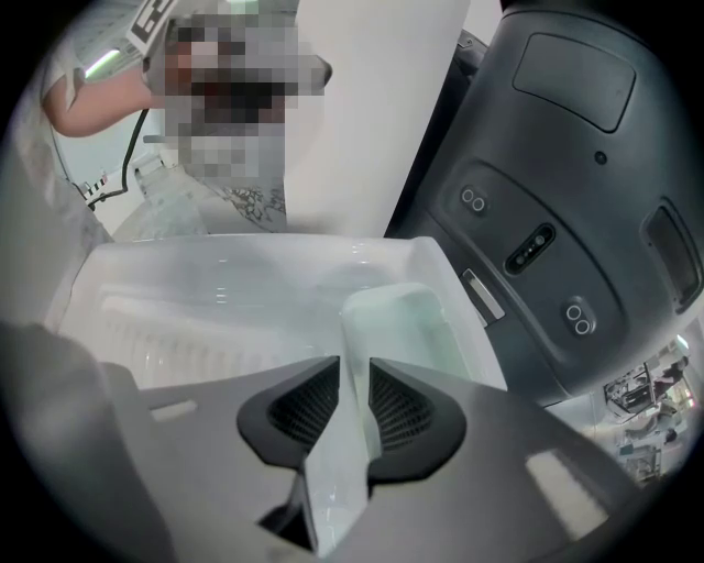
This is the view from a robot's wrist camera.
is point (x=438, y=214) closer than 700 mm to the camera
Yes
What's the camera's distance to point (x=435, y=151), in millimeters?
Approximately 275 mm
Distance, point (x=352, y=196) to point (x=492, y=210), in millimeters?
Approximately 252 mm
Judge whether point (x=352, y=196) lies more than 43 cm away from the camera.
No
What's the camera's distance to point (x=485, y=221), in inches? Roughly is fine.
Approximately 9 in
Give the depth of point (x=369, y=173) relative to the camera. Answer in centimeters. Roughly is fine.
Approximately 28 cm
